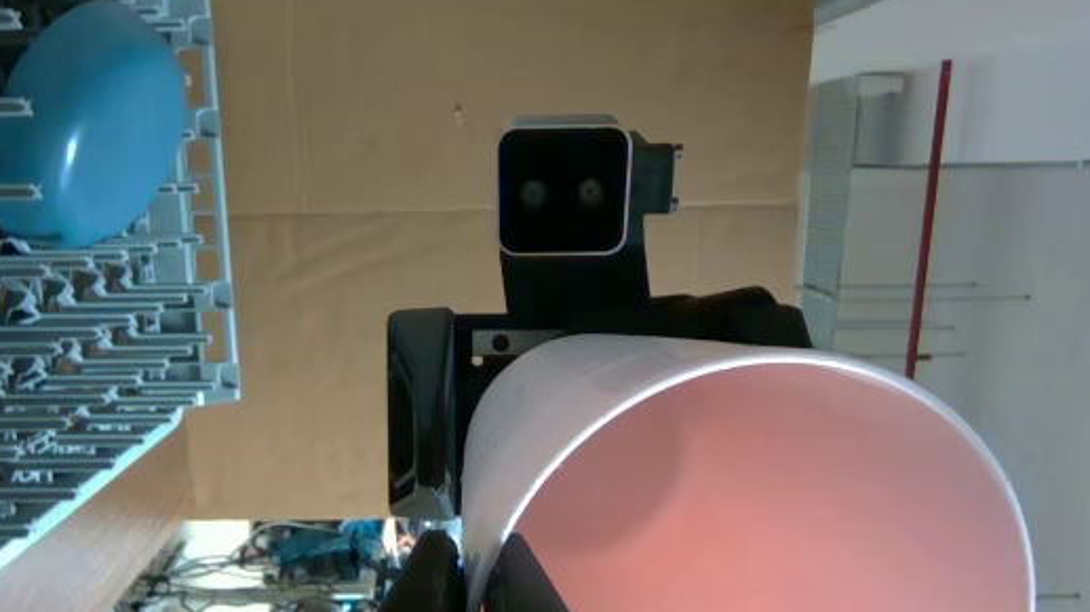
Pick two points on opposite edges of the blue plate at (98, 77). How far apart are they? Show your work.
Real span ≈ 18.1 cm
Opposite edges: (44, 242), (133, 14)
Apparent span = √((133 - 44)² + (242 - 14)²) = 245 px
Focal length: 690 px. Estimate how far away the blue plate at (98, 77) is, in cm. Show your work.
Depth = focal length · real span / apparent span = 690 · 18.1 / 245 = 51.0 cm
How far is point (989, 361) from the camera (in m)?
2.936
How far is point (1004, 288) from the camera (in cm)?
279.6
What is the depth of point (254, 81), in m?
0.790
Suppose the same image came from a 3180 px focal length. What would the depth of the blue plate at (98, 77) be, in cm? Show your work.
Depth = focal length · real span / apparent span = 3180 · 18.1 / 245 = 234.9 cm
